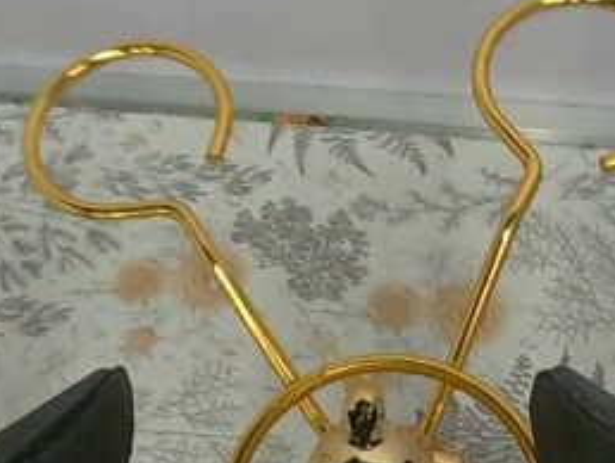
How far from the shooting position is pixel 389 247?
53.4cm

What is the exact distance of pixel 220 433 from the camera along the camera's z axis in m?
0.493

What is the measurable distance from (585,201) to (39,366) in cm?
32.3

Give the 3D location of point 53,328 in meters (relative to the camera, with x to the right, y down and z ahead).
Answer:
(-0.144, 0.055, 0.534)

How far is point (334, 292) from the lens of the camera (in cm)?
52.5

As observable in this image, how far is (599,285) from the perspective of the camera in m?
0.508

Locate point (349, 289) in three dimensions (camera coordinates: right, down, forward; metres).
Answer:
(0.024, 0.033, 0.525)

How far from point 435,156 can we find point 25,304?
256 millimetres

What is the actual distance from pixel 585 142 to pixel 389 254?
139 millimetres

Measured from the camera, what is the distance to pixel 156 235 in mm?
555

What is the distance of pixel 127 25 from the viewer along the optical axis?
588 millimetres

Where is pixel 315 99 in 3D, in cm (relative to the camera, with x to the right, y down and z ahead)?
(0.5, -8.3, 59.4)

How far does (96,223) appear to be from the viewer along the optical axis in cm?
56.4

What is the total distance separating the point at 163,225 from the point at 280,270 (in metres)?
0.078

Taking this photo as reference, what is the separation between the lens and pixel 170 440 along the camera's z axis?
495 millimetres

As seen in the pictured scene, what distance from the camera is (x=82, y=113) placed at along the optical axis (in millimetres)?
604

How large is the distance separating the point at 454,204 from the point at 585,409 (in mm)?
424
